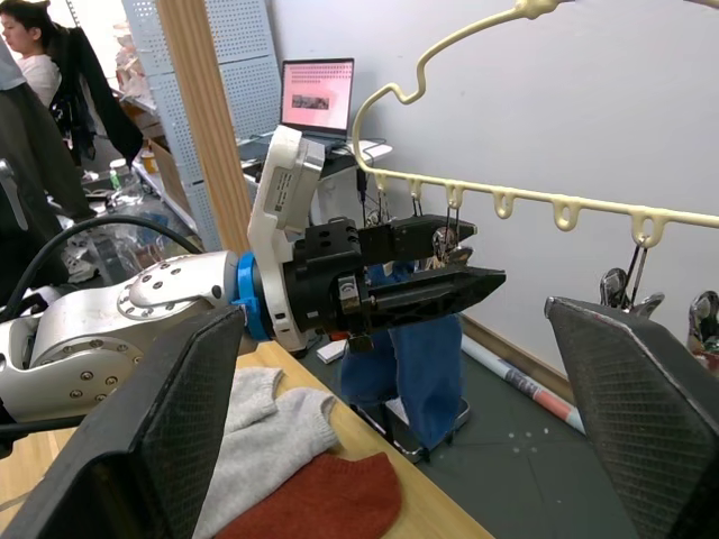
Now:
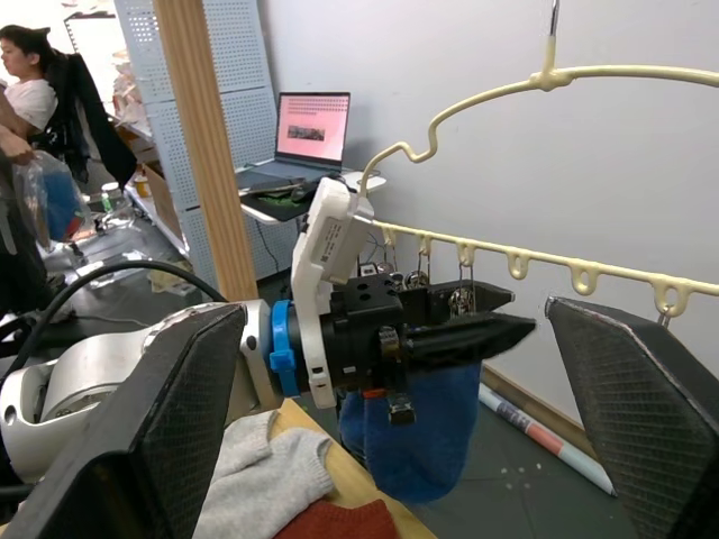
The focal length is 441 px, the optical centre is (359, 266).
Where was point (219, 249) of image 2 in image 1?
[221, 213]
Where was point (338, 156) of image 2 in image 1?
[343, 125]
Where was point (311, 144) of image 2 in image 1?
[316, 113]
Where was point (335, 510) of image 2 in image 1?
[338, 462]
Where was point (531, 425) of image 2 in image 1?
[539, 391]
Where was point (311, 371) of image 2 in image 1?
moved
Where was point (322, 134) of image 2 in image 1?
[327, 102]
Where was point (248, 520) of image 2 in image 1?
[255, 472]
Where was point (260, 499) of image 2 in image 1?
[265, 452]
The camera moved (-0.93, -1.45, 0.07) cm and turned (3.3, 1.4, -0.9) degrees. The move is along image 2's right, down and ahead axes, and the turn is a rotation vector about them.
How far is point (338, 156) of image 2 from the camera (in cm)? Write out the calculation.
In image 1: (343, 125)
Lens distortion: small
Without the rotation = (343, 125) rotated by (-3.3, -1.4, 0.9) degrees = (335, 152)
Parallax in y = 152 − 156 = -4 px, too small to triangulate
Depth by eye ≈ 135.4 cm
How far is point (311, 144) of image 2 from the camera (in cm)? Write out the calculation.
In image 1: (316, 113)
Lens distortion: small
Without the rotation = (316, 113) rotated by (-3.3, -1.4, 0.9) degrees = (308, 140)
Parallax in y = 140 − 144 = -4 px, too small to triangulate
Depth by eye ≈ 145.3 cm
